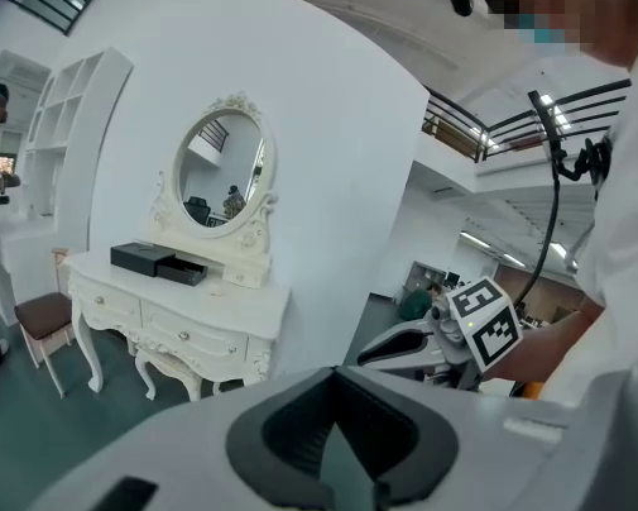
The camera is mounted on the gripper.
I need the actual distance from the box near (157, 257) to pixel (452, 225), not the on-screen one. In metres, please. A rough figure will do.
5.13 m
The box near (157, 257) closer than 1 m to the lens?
Yep
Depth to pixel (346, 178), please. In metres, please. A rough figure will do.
1.02 m
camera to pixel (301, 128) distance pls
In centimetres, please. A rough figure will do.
95 cm
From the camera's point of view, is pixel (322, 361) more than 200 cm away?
Nope
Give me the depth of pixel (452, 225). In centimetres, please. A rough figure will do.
398 cm
